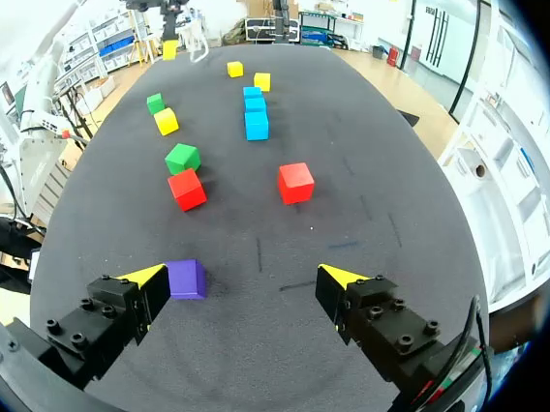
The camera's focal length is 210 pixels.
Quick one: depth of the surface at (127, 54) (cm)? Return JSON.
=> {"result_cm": 251.3}
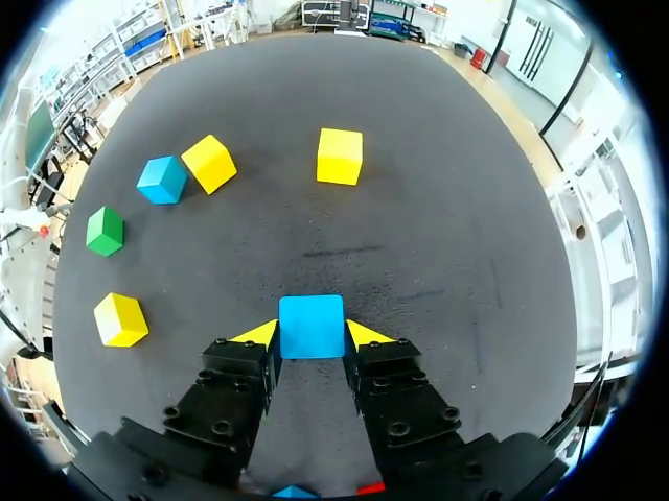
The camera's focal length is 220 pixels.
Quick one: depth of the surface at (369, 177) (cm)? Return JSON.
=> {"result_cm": 16.7}
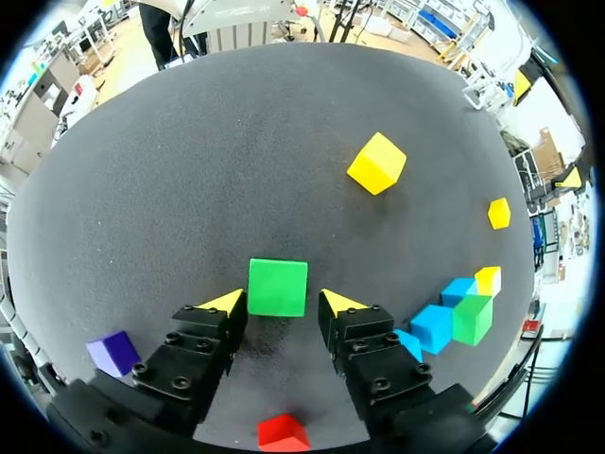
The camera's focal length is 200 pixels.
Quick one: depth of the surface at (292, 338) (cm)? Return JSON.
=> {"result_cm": 12.0}
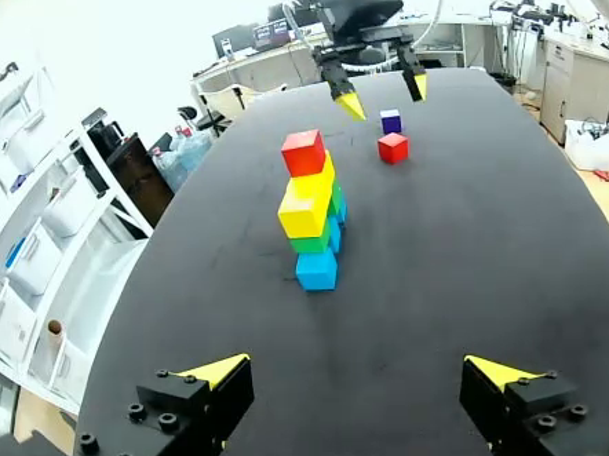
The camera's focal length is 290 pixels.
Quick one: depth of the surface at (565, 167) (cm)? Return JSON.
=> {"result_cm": 28.4}
